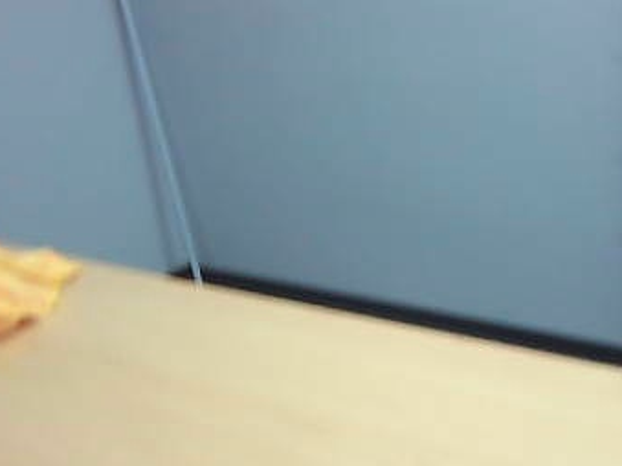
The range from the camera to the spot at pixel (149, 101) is 289 cm.
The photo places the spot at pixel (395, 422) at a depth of 70 cm.
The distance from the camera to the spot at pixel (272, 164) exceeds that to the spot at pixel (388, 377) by 188 cm.
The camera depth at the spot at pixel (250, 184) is 275 cm.
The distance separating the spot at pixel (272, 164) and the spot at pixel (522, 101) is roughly 89 cm.
